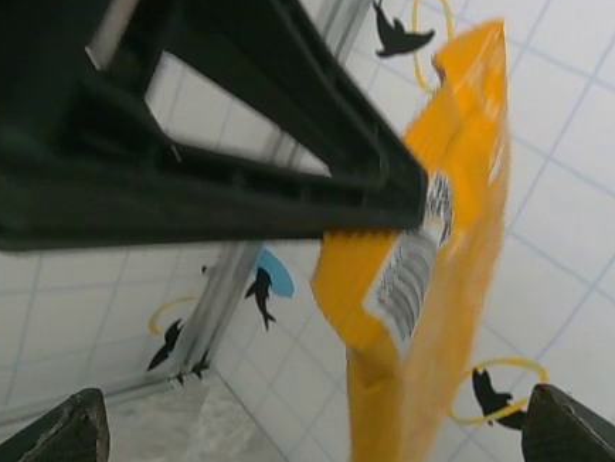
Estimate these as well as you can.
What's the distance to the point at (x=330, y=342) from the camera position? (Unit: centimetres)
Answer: 63.4 cm
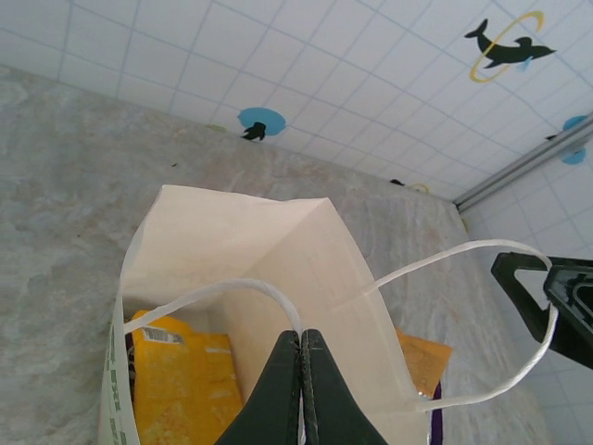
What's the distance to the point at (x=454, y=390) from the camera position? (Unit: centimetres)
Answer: 61.4 cm
